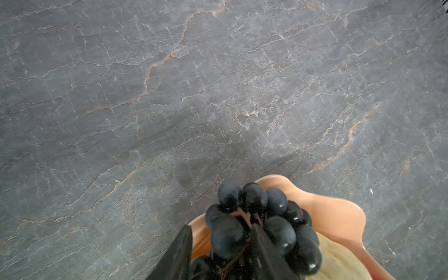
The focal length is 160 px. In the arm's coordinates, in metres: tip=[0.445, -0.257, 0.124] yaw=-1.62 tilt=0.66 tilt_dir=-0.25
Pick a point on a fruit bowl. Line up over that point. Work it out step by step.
Fruit bowl: pixel (338, 217)
Going straight down, the gripper lands at: (221, 232)
Gap right in the image ≈ 0.141 m
Gap up in the image ≈ -0.014 m (measured in the arm's xy plane; from this camera angle, the point appears above the landing spot)
Image right, in the arm's axes = (cos(yaw), sin(yaw)) = (cos(-1.62), sin(-1.62)) = (-0.049, -0.999)
Image up, in the arm's axes = (-sin(yaw), cos(yaw)) = (0.999, -0.049)
Move = gap right * image right + gap up * image up = 0.141 * (-0.049, -0.999) + (-0.014) * (0.999, -0.049) = (-0.021, -0.140) m
Goal = tip + move = (0.445, -0.257) + (-0.021, -0.140) = (0.424, -0.397) m
Distance to move = sqrt((-0.021)^2 + (-0.140)^2) = 0.142 m
Lined up to begin with (within 0.02 m)? 0.142 >= 0.02, so no
